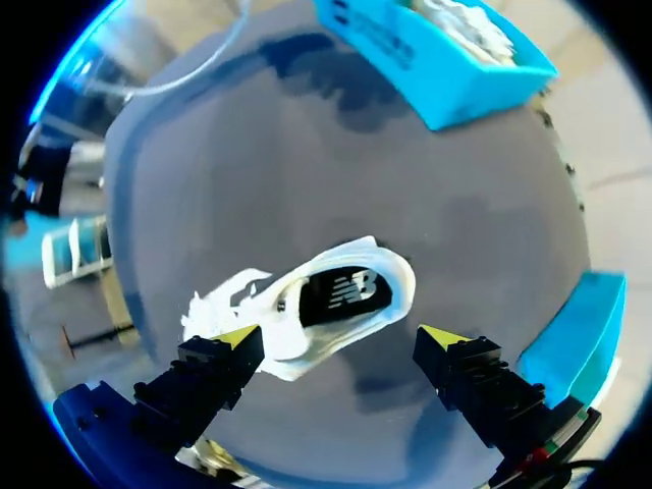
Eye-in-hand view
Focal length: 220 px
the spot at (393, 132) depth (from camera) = 254 millimeters.
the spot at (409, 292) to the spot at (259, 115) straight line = 307 millimeters.
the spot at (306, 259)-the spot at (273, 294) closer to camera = The spot at (273, 294).
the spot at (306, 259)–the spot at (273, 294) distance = 100 millimeters.
